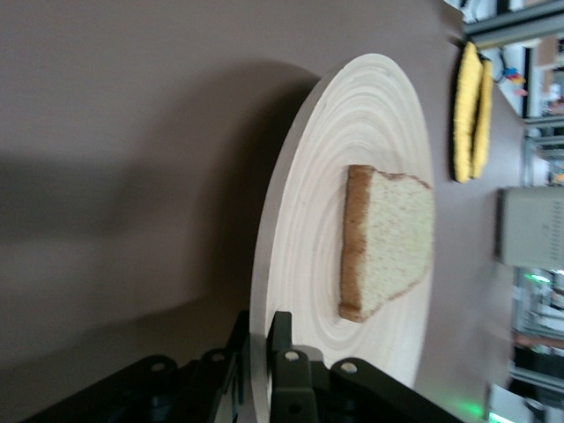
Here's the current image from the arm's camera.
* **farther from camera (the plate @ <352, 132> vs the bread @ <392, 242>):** the bread
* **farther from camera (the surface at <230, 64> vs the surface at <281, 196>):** the surface at <230, 64>
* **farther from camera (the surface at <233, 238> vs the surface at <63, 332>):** the surface at <233, 238>
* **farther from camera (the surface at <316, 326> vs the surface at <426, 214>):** the surface at <426, 214>
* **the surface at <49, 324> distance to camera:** 12.9 cm
